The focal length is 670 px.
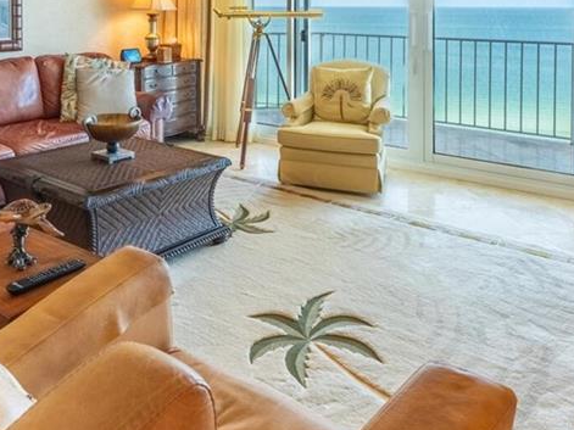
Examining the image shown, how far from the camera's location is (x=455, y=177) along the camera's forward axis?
5212mm

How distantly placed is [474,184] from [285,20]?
7.63ft

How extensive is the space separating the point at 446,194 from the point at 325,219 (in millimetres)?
1098

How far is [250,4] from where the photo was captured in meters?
6.08

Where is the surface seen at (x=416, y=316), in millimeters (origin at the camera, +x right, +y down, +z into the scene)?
(530, 413, 2878)

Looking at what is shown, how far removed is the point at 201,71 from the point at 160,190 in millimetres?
3340

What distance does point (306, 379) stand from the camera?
237 centimetres

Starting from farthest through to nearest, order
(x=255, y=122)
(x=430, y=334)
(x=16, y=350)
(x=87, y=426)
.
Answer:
(x=255, y=122) → (x=430, y=334) → (x=16, y=350) → (x=87, y=426)

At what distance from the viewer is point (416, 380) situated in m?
1.13

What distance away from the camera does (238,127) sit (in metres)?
6.26

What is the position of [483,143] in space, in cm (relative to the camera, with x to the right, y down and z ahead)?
(164, -62, 574)

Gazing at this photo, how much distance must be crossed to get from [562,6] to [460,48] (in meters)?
1.01

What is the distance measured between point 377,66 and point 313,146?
816mm

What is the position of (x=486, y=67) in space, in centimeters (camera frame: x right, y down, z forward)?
(167, -126, 568)

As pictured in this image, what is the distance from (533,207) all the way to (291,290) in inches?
84.0

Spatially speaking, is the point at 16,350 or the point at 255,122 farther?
the point at 255,122

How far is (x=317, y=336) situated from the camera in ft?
8.76

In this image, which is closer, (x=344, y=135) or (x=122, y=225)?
(x=122, y=225)

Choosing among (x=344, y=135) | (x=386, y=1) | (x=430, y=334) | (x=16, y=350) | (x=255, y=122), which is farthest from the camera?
(x=255, y=122)

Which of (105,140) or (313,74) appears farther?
(313,74)

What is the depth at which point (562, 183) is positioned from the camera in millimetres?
4772

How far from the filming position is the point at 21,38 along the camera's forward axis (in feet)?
16.5

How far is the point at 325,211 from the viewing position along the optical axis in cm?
427
